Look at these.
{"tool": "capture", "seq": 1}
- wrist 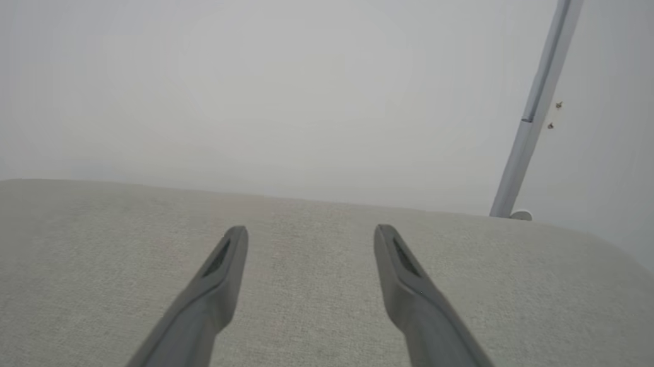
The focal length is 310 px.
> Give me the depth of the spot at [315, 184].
approximately 62.5cm
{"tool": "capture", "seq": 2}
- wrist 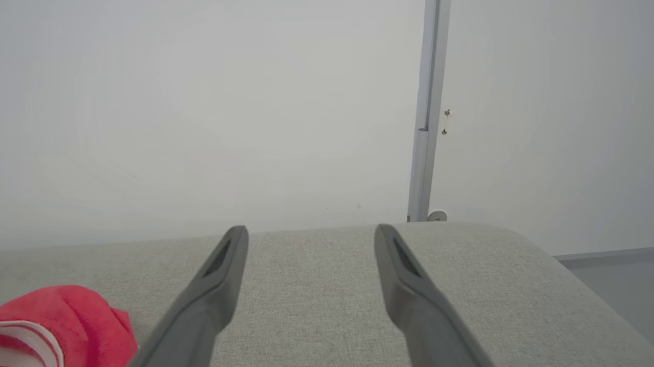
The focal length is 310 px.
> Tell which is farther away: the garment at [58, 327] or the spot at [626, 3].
the spot at [626, 3]
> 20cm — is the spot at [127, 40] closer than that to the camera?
nope
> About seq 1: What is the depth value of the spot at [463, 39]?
approximately 49.9cm
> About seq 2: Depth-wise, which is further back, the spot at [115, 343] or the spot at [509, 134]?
the spot at [509, 134]
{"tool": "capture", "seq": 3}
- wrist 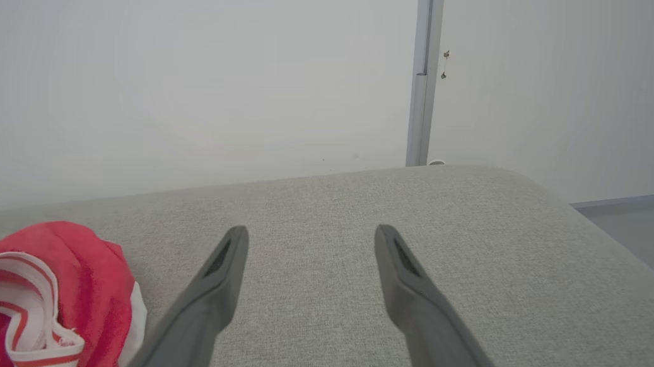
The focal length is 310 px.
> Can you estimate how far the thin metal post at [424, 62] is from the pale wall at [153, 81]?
approximately 49.7cm
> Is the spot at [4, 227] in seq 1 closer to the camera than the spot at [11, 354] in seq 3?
nope
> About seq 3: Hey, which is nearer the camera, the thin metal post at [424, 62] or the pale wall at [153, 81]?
the pale wall
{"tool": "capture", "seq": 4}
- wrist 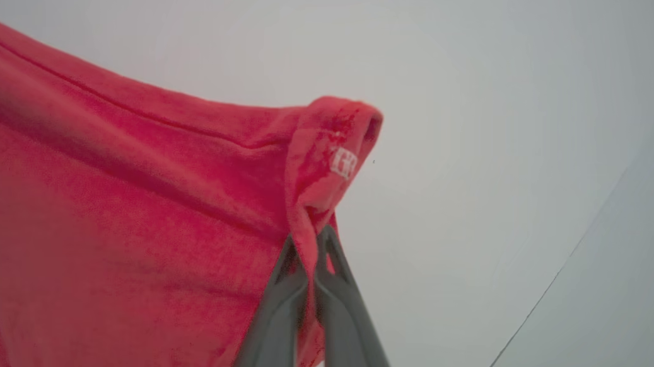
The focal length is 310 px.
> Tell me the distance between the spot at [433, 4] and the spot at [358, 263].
approximately 27.7cm
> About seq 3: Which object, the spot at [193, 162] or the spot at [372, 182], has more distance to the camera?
the spot at [193, 162]
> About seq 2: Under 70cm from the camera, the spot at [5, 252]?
yep
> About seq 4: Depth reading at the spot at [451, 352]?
approximately 40.7cm
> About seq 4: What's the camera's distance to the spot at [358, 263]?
approximately 35.9cm
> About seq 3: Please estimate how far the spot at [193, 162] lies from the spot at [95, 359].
approximately 45.0cm
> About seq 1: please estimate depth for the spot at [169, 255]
approximately 32.9cm
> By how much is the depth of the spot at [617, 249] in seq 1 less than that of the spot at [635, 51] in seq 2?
21.4cm
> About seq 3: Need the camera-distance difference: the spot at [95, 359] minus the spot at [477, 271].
approximately -11.8cm
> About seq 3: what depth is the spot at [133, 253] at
approximately 29.8cm
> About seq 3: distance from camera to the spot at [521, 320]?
approximately 23.8cm
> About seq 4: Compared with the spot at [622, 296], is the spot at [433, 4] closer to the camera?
yep
